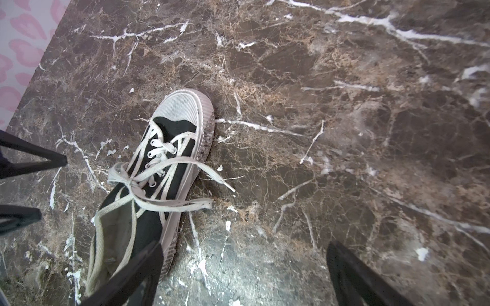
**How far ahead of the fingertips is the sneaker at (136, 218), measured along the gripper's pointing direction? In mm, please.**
Approx. 76 mm.

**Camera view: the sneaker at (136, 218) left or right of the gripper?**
The sneaker at (136, 218)? left.

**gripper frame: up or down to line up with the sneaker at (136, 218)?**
Move the gripper down.

